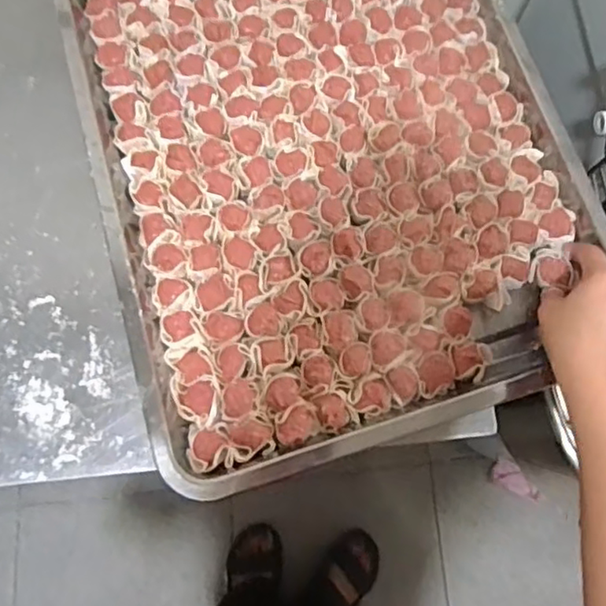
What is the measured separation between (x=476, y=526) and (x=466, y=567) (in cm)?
7.7

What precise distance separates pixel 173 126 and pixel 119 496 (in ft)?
3.182

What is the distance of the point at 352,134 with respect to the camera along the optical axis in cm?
53.3

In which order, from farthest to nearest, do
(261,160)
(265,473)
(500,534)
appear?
(500,534), (261,160), (265,473)

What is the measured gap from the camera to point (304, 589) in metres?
1.250

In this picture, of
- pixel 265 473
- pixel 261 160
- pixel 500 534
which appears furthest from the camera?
pixel 500 534

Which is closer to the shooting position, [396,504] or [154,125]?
[154,125]

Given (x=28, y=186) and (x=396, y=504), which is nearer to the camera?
(x=28, y=186)

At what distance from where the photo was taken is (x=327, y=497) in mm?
1263

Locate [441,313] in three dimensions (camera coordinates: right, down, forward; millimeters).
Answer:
(112, 8, 501)

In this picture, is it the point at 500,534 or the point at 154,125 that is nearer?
the point at 154,125

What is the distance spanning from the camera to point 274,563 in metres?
1.247

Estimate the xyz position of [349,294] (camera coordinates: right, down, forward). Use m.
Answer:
(0.038, -0.008, 0.506)

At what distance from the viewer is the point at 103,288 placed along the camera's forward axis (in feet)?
1.757

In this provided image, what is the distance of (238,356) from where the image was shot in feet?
1.616

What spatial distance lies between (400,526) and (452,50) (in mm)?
987

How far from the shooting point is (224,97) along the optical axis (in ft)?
1.766

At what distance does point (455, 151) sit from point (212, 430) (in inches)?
11.94

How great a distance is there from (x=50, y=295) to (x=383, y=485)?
91.2 cm

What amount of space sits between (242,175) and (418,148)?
0.505ft

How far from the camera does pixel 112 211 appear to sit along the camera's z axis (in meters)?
0.499

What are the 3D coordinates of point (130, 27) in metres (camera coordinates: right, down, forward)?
(-0.155, -0.247, 0.550)

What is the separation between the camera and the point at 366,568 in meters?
1.207
